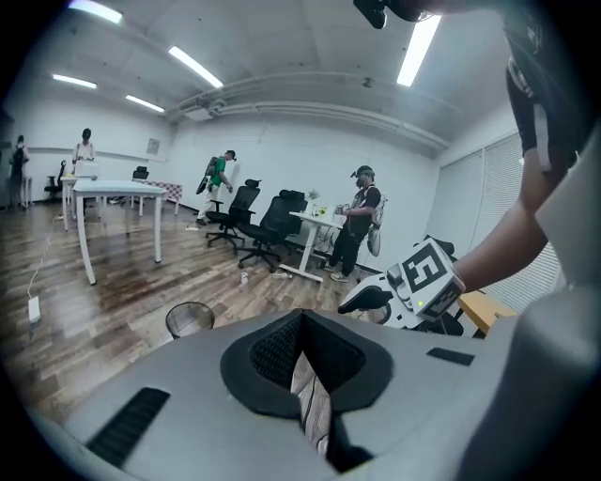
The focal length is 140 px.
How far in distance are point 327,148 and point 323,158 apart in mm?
219

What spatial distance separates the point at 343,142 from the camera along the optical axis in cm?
242.5

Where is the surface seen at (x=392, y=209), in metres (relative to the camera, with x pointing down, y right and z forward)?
(-0.569, 1.706, 2.364)

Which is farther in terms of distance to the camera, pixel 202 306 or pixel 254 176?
pixel 254 176

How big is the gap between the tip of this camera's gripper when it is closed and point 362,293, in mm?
170

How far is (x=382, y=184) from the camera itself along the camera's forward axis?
92.51 inches

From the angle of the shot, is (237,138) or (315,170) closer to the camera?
(315,170)

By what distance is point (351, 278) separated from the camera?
7.093 feet

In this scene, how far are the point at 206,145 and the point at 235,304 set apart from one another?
445.2 cm

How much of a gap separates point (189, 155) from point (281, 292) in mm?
4952

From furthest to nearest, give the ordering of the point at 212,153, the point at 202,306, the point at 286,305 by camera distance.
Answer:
1. the point at 212,153
2. the point at 286,305
3. the point at 202,306

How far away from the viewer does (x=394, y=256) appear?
8.099 ft

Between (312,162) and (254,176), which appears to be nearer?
(312,162)

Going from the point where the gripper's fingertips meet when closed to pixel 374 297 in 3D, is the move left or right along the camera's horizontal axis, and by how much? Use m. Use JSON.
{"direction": "right", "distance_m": 0.126}

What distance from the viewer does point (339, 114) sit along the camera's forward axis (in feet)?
6.330

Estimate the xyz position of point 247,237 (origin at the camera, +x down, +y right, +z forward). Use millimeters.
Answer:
(-59, -1037, 2648)

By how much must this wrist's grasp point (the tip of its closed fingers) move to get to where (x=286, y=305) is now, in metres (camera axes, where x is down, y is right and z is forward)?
(0.530, -0.133, 1.080)

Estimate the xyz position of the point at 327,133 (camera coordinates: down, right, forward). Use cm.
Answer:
(-217.5, 53.6, 247.3)

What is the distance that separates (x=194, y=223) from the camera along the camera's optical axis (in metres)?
2.595

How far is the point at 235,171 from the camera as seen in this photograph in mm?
3032

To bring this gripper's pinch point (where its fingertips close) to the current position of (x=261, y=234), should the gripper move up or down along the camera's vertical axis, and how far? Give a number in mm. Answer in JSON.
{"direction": "up", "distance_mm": 120}

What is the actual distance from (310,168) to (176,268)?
2689 mm

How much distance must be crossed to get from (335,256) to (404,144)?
2.645 meters

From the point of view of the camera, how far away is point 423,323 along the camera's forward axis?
0.426 feet

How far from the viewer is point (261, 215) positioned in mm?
3019

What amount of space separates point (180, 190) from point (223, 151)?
1.450 meters

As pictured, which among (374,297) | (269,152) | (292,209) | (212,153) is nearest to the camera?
(374,297)
